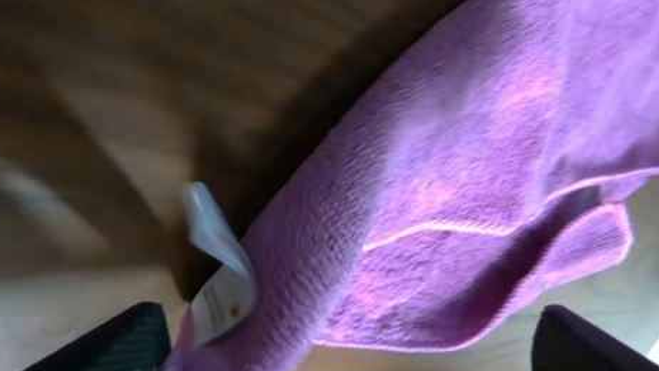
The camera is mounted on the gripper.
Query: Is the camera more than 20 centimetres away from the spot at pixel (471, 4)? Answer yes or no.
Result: No.
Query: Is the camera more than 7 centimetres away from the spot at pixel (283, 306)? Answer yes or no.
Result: Yes.
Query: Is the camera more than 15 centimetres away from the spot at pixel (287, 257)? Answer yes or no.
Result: No.
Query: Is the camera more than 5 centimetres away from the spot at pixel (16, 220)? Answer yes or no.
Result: Yes.
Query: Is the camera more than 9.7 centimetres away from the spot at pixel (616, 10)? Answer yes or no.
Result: Yes.
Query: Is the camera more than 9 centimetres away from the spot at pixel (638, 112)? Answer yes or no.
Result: Yes.
